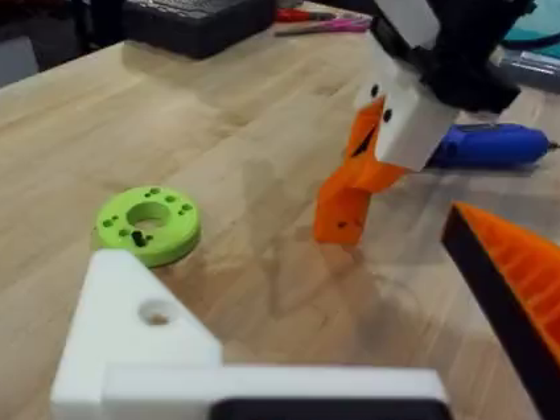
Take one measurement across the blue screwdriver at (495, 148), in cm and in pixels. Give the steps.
Physical span: about 4.6 cm
Edges: (495, 124), (495, 168)
Span in the image = 168 - 124 = 44 px
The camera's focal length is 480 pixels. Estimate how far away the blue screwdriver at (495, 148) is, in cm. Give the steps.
Distance from the camera = focal length * physical span / span in the image = 480 * 4.6 / 44 = 50.2 cm
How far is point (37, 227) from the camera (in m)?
0.431
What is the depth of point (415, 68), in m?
0.298
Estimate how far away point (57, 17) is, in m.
3.589
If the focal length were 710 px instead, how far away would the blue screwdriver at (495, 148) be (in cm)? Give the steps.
Distance from the camera = focal length * physical span / span in the image = 710 * 4.6 / 44 = 74.2 cm
